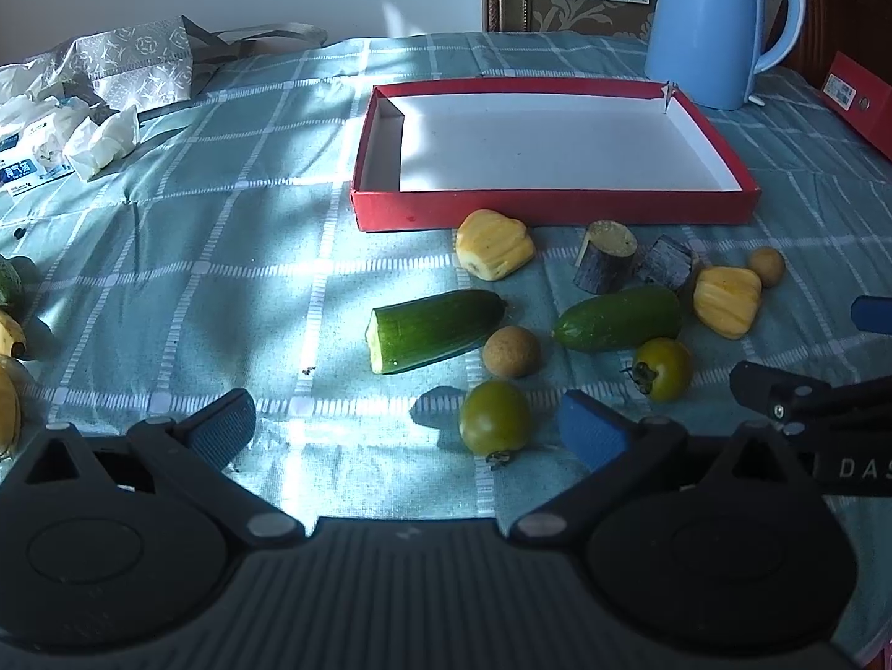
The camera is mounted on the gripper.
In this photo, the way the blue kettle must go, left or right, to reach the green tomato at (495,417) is left.
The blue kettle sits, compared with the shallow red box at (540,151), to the right in the photo.
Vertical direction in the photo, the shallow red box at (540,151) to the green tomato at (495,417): down.
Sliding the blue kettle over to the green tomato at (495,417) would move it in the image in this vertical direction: down.
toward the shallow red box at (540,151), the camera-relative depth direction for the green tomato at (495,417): farther
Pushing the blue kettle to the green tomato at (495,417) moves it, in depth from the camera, closer
